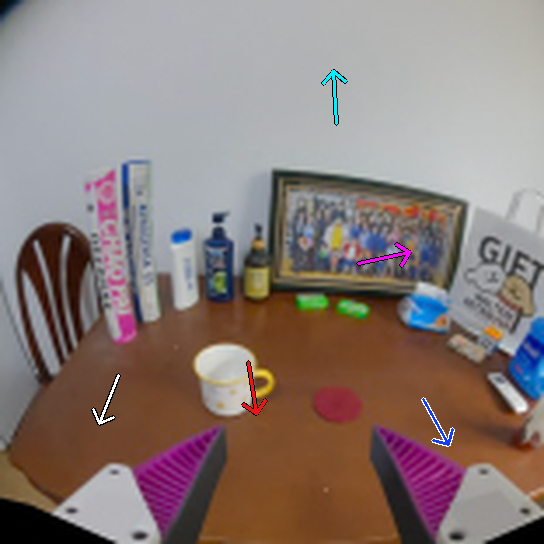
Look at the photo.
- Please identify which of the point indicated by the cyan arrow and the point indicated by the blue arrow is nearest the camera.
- The point indicated by the blue arrow
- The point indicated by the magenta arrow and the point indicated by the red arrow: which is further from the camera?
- The point indicated by the magenta arrow
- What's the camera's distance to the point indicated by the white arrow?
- ~42.0 cm
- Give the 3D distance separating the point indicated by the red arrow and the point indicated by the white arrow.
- ~28.8 cm
